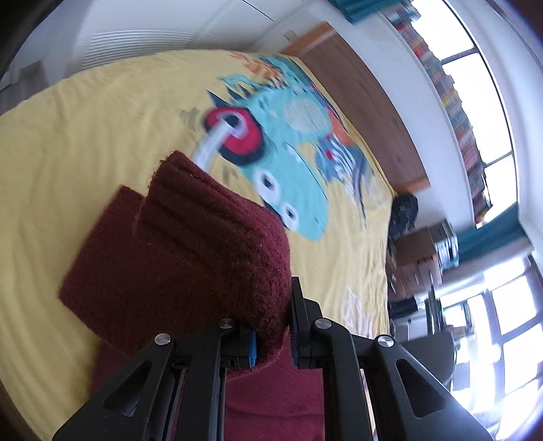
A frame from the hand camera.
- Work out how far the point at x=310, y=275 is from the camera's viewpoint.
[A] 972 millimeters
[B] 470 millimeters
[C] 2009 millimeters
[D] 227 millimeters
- B
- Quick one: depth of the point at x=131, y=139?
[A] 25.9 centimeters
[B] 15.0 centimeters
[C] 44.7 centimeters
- A
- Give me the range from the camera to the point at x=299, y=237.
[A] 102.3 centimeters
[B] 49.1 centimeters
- B
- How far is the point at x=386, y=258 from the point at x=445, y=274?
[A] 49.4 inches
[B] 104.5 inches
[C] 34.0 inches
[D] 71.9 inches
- C
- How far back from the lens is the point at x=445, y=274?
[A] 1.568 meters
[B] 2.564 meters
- A
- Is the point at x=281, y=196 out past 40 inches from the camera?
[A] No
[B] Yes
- A
